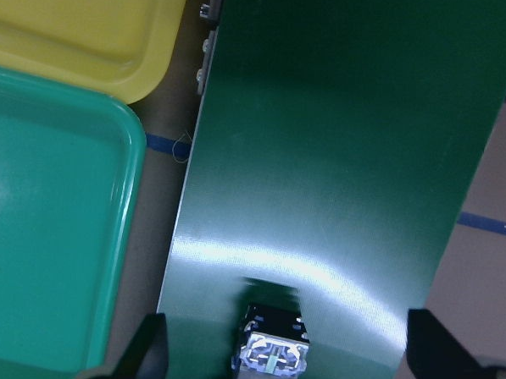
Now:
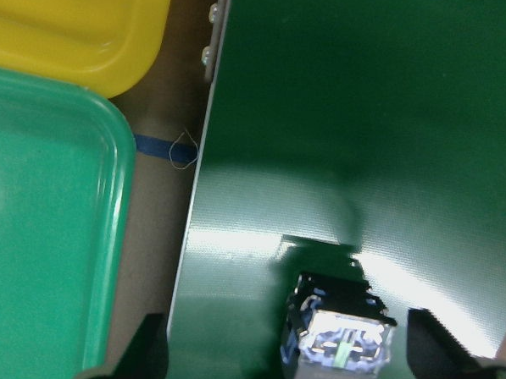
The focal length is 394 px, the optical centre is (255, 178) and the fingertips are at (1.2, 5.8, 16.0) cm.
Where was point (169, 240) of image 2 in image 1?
[169, 222]
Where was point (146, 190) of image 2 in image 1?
[152, 179]
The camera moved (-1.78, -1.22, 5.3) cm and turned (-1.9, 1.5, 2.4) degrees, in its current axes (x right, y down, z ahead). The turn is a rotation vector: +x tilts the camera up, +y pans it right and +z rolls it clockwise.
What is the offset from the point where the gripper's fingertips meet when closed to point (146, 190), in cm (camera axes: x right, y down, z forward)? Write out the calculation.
In image 1: (152, 179)
Lens distortion: small
Corrected for the turn = (152, 179) rotated by (1.9, -1.5, -2.4) degrees = (141, 170)
Disparity in y = 170 - 190 = -20 px
Pixels from centre = 170 - 178 = -8 px
Depth = (focal length * move down - pixels from centre * move ahead) / disparity = (394 * (-1.22) - (-8) * 5.3) / (-20) = (-480.68 - (-42.4)) / (-20) = -438.28 / (-20) = 21.9 cm
Right of the camera = (x - centre x) * depth / focal length = (146 - 255) * 21.9 / 394 = -6.1 cm
Down from the camera = (y - centre y) * depth / focal length = (190 - 178) * 21.9 / 394 = 0.7 cm
From the fingertips = (right, down, depth) - fingertips = (-6.1, 0.7, 21.9) - (1.2, 5.8, 16.0) = (-7.3, -5.1, 5.9) cm
Between the fingers? no
